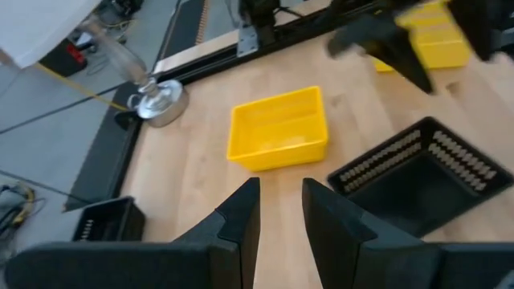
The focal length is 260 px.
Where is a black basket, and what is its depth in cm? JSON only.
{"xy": [423, 177], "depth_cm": 33.5}
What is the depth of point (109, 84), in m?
3.033
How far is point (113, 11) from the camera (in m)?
4.226
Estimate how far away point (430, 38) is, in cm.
46.8
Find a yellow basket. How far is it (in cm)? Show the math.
Position in the image: (279, 135)
Opposite edges: (269, 98), (281, 166)
Size in the image = sqrt((281 - 269)^2 + (166 - 98)^2) = 69 px
Real size ≈ 11.7 cm
Distance = focal length * real size / size in the image = 260 * 11.7 / 69 = 44.1 cm
